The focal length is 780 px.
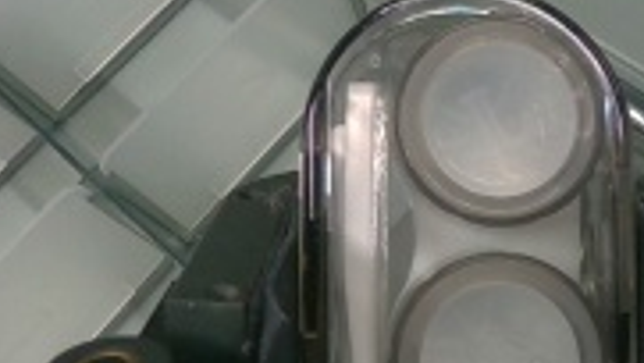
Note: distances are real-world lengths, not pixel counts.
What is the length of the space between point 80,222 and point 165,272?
0.03 metres

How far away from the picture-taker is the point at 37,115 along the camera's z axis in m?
0.18

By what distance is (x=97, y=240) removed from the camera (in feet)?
0.48

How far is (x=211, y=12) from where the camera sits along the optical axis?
0.20m

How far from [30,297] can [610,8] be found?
0.13 metres

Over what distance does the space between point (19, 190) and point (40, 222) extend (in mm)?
60

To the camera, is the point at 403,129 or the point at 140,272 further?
the point at 140,272

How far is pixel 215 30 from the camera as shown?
0.20m

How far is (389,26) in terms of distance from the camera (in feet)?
0.28

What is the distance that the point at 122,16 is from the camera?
0.619 feet

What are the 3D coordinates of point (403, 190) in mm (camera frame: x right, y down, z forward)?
(9, 1, 82)

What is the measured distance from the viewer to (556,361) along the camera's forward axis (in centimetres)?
7.9

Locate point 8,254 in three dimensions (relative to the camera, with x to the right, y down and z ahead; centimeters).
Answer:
(-5.1, 1.2, 13.2)

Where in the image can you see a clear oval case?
(464, 240)

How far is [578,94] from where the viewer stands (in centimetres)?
7.9

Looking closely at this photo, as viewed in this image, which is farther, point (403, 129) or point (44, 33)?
point (44, 33)

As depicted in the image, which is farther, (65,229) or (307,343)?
(65,229)

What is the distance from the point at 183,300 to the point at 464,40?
0.04m
